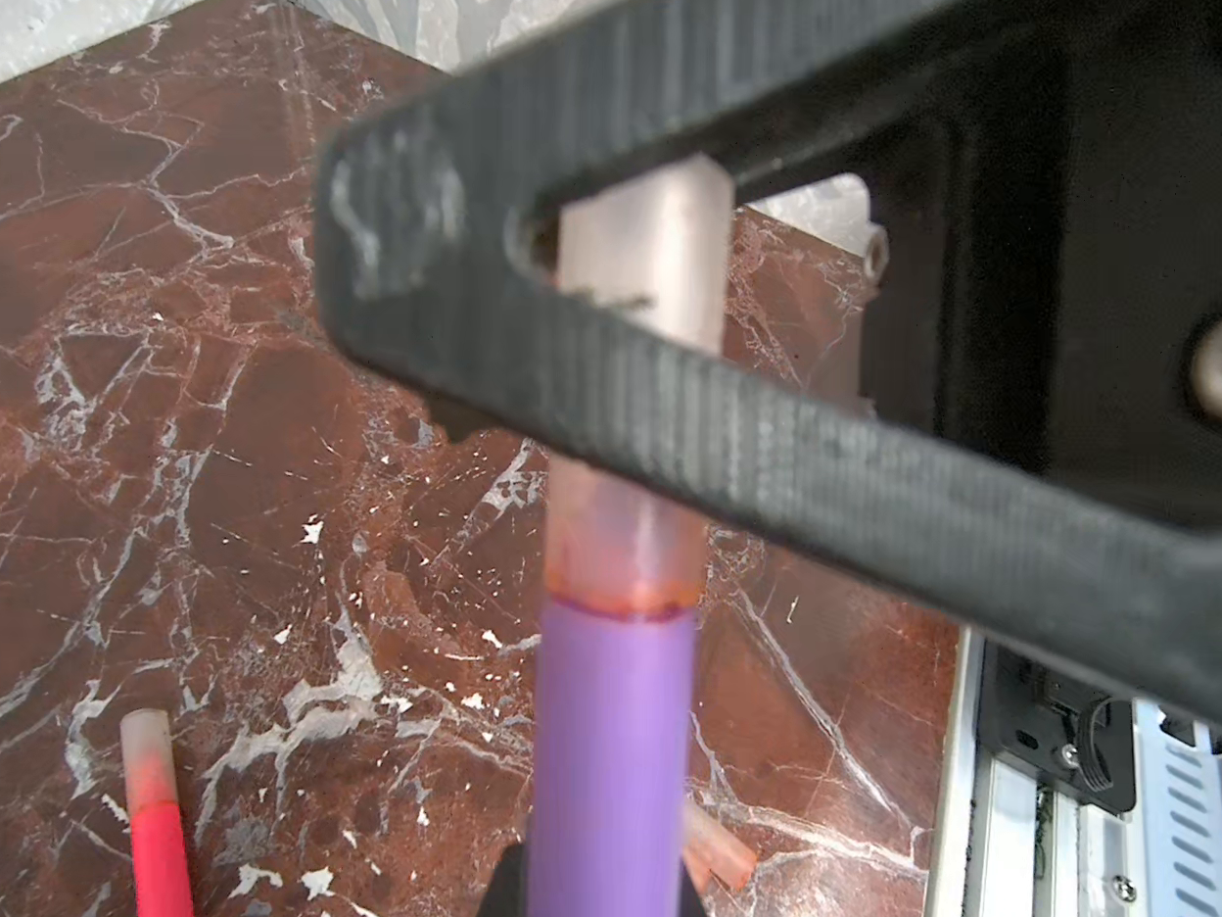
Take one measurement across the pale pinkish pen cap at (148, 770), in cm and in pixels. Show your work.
Physical span ≈ 3.4 cm
Opposite edges: (142, 709), (153, 806)
Apparent span = √((153 - 142)² + (806 - 709)²) = 98 px
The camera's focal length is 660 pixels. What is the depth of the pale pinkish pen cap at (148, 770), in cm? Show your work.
Distance from the camera = focal length × physical span / apparent span = 660 × 3.4 / 98 = 22.9 cm
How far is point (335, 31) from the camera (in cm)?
57.3
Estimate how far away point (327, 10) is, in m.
0.66
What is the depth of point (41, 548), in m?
0.29
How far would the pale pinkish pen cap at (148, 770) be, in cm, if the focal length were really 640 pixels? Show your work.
Distance from the camera = focal length × physical span / apparent span = 640 × 3.4 / 98 = 22.2 cm
